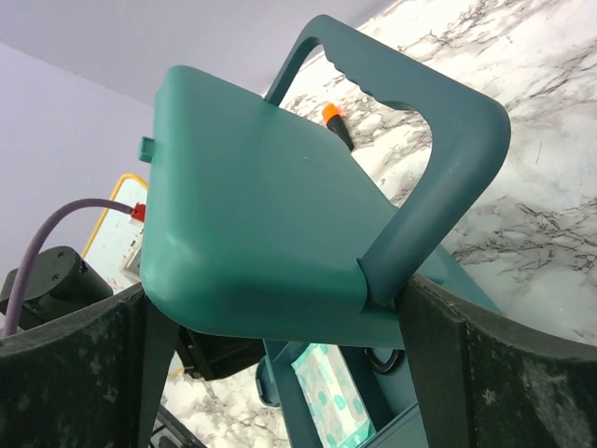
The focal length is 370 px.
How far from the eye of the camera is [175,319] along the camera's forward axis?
10.1 cm

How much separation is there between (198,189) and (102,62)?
0.891m

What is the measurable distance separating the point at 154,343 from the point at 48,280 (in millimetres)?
237

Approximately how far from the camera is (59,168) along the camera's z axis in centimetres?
83.9

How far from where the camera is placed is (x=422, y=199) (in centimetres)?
10.7

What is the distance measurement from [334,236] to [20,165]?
0.922 m

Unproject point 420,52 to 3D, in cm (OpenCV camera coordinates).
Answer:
(15.6, -22.8, 47.5)

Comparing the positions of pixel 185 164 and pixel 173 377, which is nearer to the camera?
pixel 185 164

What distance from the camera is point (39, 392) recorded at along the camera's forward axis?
0.068 meters

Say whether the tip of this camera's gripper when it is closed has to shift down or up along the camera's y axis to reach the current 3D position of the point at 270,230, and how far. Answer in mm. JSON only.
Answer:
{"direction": "up", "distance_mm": 18}

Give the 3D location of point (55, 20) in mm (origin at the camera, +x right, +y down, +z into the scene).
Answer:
(-482, -405, 708)

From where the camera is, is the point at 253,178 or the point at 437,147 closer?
the point at 437,147

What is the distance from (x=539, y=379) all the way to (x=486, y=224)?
31.5 cm

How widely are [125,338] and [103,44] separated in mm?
860

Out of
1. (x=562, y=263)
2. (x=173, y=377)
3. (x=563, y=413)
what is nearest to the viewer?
(x=563, y=413)

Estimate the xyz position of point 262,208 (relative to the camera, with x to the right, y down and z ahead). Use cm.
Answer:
(-1.4, -0.6, 12.9)

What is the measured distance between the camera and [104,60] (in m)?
0.811

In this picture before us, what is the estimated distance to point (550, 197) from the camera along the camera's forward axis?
302 mm

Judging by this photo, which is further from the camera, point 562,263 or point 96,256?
point 96,256

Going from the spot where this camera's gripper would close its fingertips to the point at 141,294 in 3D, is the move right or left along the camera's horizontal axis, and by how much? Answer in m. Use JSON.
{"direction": "left", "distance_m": 0.043}

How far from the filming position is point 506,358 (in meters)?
0.066

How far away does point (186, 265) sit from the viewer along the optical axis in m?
0.095

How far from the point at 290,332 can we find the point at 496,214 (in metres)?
0.287

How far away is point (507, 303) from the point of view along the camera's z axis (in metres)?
0.305

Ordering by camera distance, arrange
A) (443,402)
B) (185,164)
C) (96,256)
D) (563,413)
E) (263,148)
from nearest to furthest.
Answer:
1. (563,413)
2. (443,402)
3. (185,164)
4. (263,148)
5. (96,256)

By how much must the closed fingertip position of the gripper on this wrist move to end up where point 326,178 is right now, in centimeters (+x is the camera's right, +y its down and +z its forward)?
(1.9, -4.4, 3.5)

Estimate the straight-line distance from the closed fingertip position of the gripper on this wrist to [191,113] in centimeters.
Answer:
8.9
